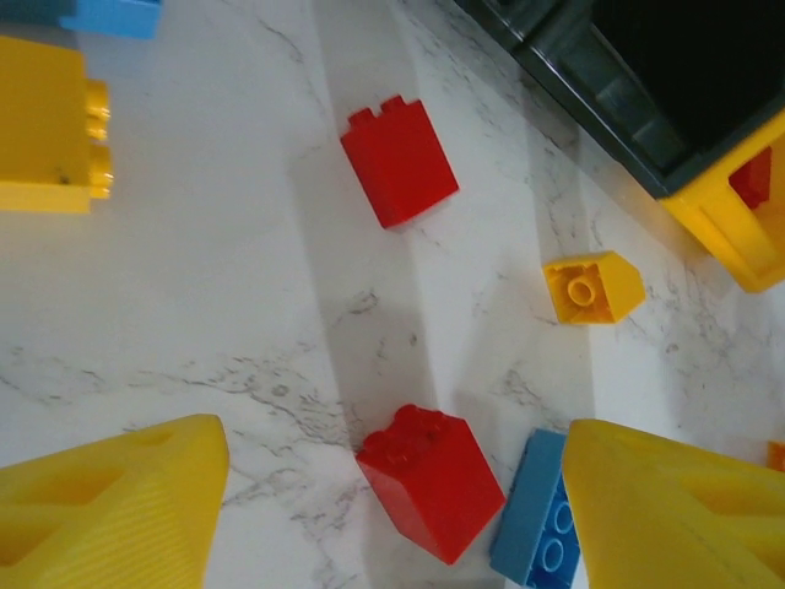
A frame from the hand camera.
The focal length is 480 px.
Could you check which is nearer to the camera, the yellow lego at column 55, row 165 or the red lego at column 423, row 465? The yellow lego
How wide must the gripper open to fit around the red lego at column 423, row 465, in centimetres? Roughly 4.2 cm
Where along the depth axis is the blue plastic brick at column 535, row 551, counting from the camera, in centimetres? Roughly 19.3 cm
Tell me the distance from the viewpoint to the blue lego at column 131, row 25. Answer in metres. Roughly 0.132 m
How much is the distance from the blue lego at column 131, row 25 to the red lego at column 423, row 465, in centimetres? Roughly 15.6 cm
